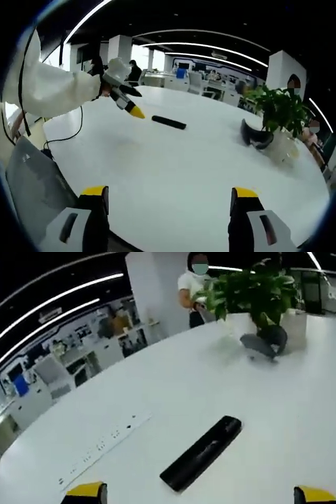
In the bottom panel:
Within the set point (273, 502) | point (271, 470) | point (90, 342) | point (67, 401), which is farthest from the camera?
point (90, 342)

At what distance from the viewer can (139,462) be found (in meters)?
0.257

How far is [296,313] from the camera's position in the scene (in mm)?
410

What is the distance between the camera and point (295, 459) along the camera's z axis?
0.532ft

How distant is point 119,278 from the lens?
172.01 inches

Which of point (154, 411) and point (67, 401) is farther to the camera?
point (67, 401)

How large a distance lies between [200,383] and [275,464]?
27.9 centimetres

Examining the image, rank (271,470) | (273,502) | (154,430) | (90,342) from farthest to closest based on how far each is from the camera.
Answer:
(90,342)
(154,430)
(271,470)
(273,502)

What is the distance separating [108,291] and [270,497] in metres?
5.610

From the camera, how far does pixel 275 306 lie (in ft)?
1.367

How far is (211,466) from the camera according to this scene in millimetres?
208

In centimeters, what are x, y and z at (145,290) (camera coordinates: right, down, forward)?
(-48.2, -160.5, 278.7)

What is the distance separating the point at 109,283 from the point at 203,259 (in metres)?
4.212

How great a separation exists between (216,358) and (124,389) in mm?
318

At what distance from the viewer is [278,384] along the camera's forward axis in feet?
1.038

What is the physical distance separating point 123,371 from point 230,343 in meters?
0.456

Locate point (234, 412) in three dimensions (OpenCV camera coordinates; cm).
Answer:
(12.3, 6.3, 29.0)

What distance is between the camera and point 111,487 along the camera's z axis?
0.737 ft

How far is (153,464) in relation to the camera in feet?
0.799

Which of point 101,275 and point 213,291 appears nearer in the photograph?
point 213,291

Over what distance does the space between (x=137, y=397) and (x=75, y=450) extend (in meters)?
0.218

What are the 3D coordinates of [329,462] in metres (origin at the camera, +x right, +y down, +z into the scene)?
(0.216, 0.110, 0.126)

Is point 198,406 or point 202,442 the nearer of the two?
point 202,442
